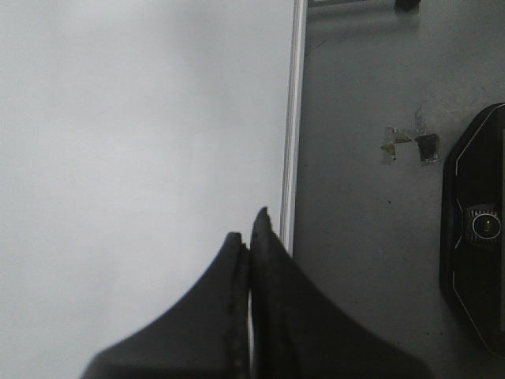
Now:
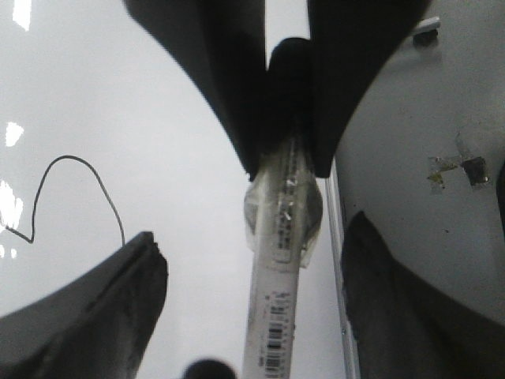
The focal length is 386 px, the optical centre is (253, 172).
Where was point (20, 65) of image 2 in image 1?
out of view
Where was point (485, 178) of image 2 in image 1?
[436, 156]
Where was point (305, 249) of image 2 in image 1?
moved
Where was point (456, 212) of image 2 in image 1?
[401, 185]
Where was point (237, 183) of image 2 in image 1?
[184, 100]
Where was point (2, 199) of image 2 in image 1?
out of view
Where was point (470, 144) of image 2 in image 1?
[428, 119]
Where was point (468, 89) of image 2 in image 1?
[438, 64]
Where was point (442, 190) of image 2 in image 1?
[392, 162]
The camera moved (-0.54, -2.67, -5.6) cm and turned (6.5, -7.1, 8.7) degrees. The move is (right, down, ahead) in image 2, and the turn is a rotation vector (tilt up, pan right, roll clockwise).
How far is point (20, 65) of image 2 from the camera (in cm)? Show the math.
Match in image 1: out of view, so can't triangulate
Depth by eye ≈ 32.1 cm
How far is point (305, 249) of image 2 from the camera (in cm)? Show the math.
Match in image 1: it moved, so can't triangulate
Depth by eye ≈ 13.6 cm
